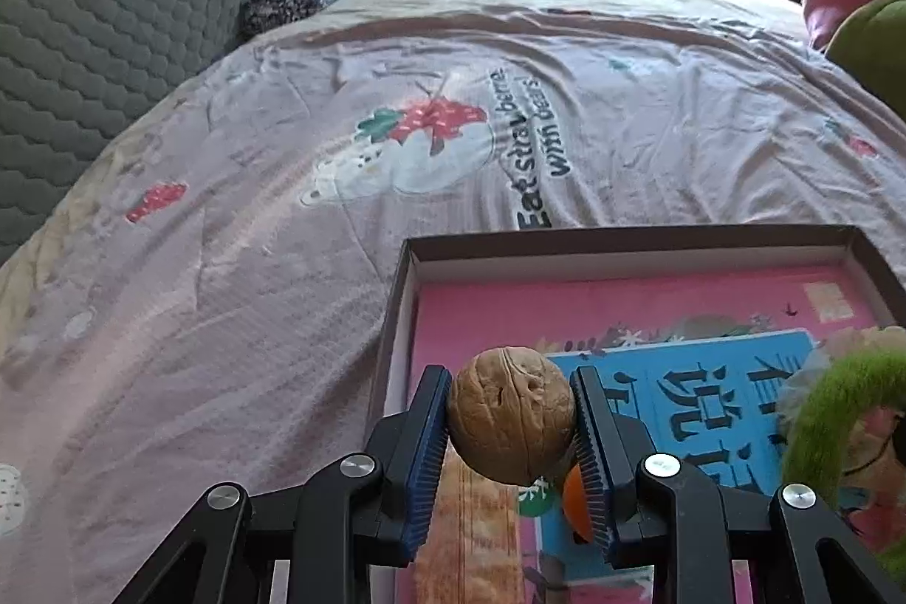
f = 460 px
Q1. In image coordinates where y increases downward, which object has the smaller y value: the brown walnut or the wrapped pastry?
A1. the brown walnut

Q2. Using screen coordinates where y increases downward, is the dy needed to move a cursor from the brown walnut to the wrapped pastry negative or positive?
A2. positive

